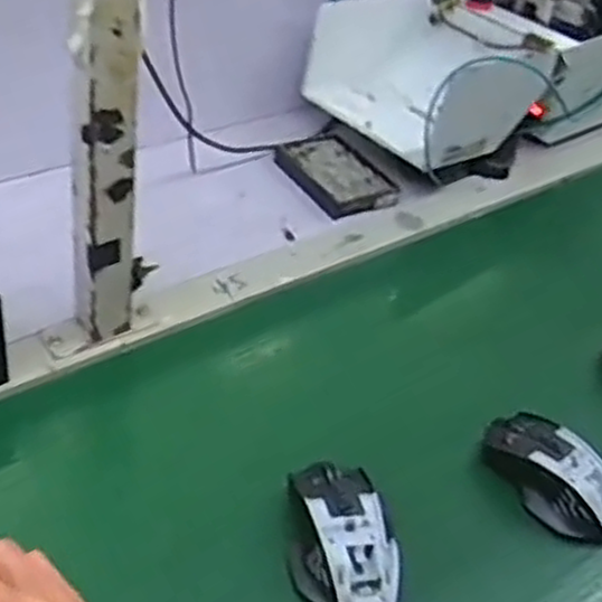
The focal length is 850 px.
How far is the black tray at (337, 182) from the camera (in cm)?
98.7
